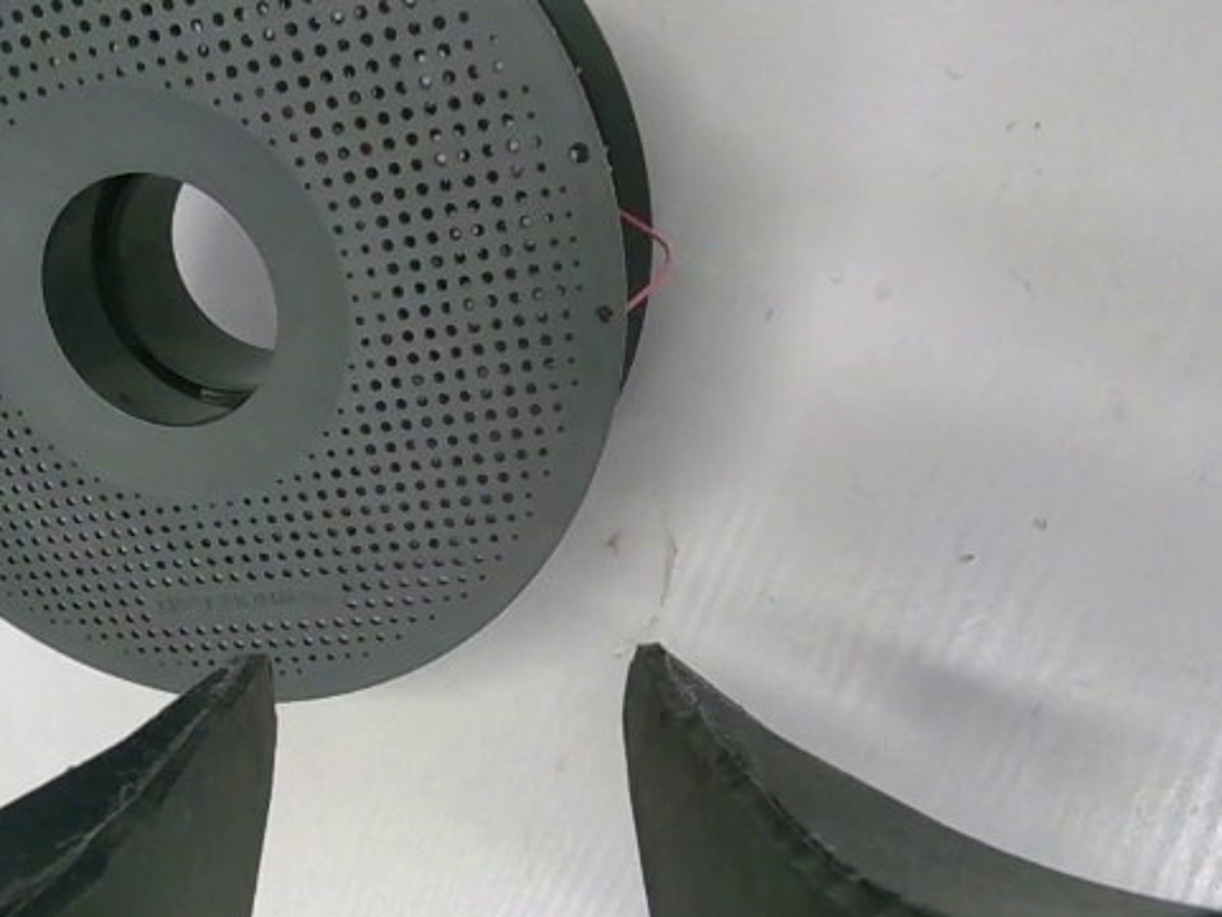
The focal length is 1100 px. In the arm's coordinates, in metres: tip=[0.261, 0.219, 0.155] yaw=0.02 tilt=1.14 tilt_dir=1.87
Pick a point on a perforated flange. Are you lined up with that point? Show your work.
Perforated flange: at (349, 69)
Spot straight below the gripper: (756, 698)
Error right in the picture ~ -0.035 m
Error up in the picture ~ 0.115 m
Picture right, in the arm's axes = (cos(yaw), sin(yaw)) = (cos(0.02), sin(0.02)) = (1.000, 0.020)
Picture up, in the arm's axes = (-sin(yaw), cos(yaw)) = (-0.020, 1.000)
Move = error right * picture right + error up * picture up = -0.035 * (1.000, 0.020) + 0.115 * (-0.020, 1.000) = (-0.037, 0.114) m
Goal = tip + move = (0.261, 0.219) + (-0.037, 0.114) = (0.224, 0.333) m
Length of the move = sqrt((-0.037)**2 + 0.114**2) = 0.120 m
Lined up (within 0.02 m)? 0.120 >= 0.02, so no
